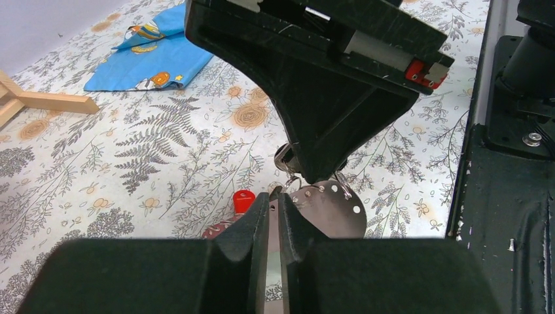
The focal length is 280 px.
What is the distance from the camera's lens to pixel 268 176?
0.963ft

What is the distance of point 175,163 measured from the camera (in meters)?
0.321

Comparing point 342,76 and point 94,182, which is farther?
point 94,182

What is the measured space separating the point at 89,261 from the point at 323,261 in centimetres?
3.0

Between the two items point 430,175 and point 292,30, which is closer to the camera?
point 292,30

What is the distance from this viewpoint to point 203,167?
1.024ft

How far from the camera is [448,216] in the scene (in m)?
0.243

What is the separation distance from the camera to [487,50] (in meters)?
0.367

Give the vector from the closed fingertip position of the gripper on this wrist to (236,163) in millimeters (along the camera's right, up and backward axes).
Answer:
(-44, 15, -160)

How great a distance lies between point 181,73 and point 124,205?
0.209 metres

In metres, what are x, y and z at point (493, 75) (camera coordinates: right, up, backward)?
(0.255, 0.101, -0.331)

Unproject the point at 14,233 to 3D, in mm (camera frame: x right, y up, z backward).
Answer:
(-276, -77, -291)

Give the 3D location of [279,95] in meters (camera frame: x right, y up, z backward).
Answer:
(0.000, 0.027, -0.117)

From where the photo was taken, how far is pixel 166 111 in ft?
1.245

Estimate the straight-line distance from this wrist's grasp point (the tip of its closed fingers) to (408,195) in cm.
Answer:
16.6

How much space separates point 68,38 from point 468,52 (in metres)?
0.708

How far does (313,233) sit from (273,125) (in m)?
0.256

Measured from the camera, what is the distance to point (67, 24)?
22.16 inches

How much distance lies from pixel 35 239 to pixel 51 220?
0.022m

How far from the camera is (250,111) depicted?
357 mm

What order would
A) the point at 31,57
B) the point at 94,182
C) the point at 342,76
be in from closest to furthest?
the point at 342,76, the point at 94,182, the point at 31,57

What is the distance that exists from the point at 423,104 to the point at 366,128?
0.226m

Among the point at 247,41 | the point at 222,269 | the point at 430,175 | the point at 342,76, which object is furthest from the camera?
the point at 430,175

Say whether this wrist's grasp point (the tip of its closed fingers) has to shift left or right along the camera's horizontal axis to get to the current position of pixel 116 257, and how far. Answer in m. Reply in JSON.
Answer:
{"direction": "left", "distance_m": 0.017}

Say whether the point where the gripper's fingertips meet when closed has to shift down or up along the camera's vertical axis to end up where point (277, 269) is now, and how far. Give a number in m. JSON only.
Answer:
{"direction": "down", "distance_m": 0.073}

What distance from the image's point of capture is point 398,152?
0.290 m
